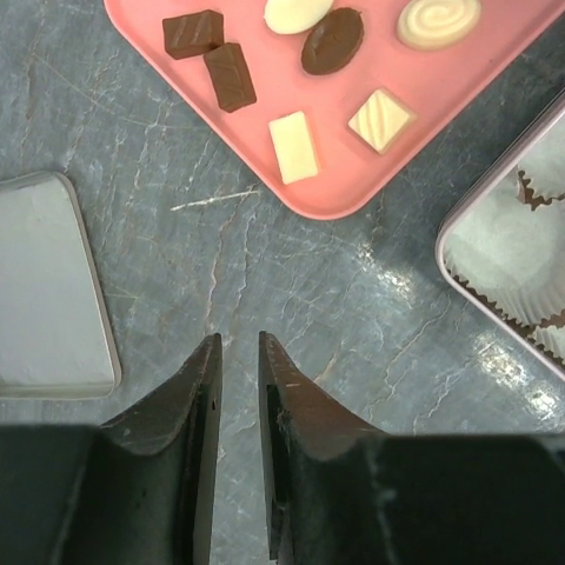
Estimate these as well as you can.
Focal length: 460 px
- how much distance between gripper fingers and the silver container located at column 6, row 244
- About 31.8 cm
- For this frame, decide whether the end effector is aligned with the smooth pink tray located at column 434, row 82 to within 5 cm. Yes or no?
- No
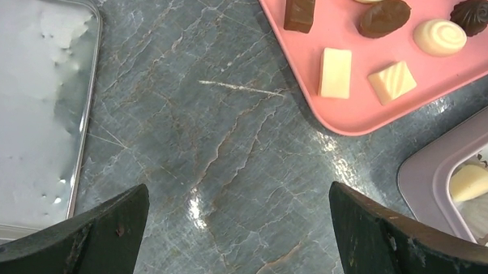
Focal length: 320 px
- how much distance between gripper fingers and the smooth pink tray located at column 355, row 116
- About 14.2 cm
